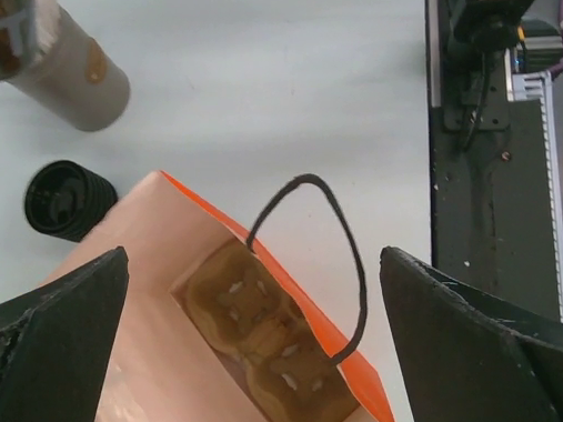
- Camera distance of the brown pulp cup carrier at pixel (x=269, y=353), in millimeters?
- Looks like 466 millimeters.
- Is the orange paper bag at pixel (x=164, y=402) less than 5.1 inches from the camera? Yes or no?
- No.
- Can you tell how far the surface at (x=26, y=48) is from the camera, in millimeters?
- Approximately 286 millimeters.
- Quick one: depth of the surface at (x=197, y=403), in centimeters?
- That's 35.1 centimeters.
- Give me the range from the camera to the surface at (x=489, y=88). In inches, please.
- 19.5 inches or so.
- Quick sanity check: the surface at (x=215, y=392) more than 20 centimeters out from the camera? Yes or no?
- Yes.
